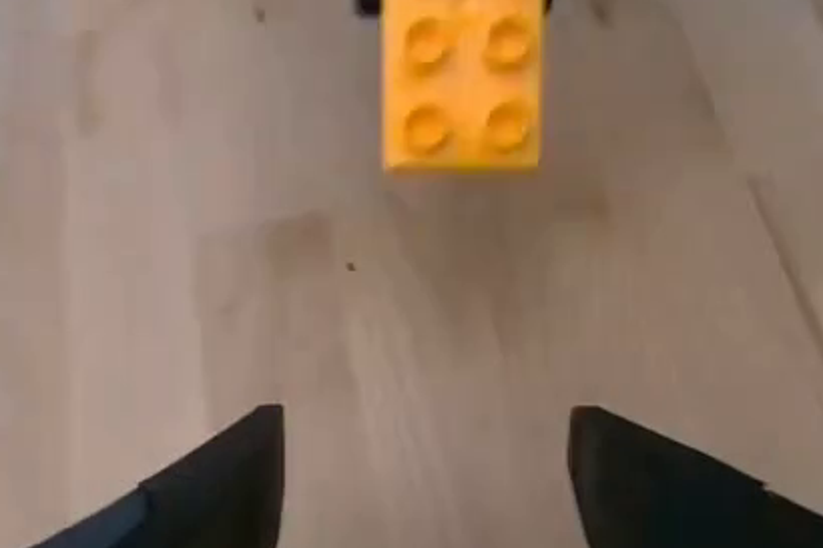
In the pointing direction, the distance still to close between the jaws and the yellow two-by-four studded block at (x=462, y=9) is 0.042 m.
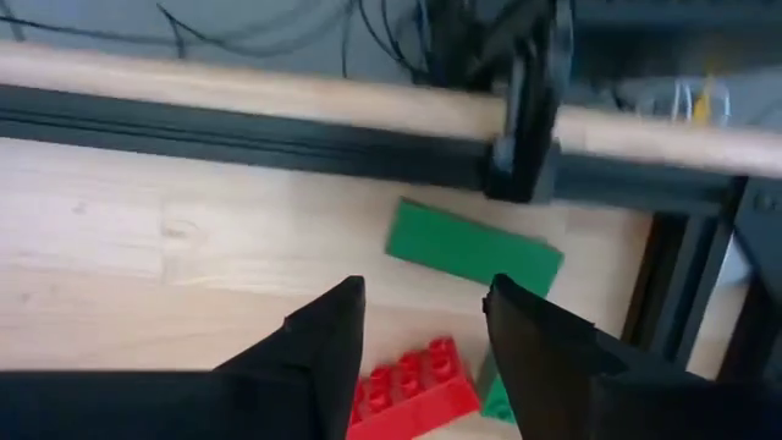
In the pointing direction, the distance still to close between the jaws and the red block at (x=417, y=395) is 0.033 m.
